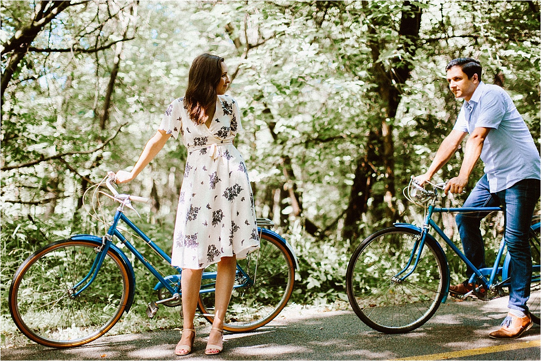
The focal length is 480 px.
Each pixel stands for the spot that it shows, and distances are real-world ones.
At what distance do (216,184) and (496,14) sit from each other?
155 inches

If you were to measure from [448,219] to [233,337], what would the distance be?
236 cm

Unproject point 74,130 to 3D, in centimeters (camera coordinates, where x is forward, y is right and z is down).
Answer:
(462, -188, -48)

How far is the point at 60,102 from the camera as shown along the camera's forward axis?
4.64m

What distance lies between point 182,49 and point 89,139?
4.49 ft

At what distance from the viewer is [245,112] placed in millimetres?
5066

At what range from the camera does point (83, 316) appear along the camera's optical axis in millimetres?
3648

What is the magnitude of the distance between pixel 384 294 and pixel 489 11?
133 inches

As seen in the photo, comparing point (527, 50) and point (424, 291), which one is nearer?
point (424, 291)

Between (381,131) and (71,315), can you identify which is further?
(381,131)

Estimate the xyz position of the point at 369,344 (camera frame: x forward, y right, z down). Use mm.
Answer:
(3373, 690, 1147)

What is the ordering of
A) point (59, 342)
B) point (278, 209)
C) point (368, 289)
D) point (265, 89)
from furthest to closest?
point (278, 209), point (265, 89), point (368, 289), point (59, 342)

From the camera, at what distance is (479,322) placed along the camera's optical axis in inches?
149

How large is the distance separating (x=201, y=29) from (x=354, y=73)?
1.70m

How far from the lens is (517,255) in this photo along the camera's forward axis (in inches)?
136

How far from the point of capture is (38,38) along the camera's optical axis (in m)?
4.52

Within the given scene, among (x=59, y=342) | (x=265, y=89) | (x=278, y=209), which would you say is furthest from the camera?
(x=278, y=209)

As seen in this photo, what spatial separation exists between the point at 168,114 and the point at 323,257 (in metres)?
2.66

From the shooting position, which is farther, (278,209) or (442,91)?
(278,209)

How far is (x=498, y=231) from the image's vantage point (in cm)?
436

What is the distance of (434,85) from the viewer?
5.17m

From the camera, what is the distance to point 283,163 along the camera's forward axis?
18.5 feet

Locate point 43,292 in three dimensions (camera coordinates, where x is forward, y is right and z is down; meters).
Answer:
(3.61, -1.70, 0.84)
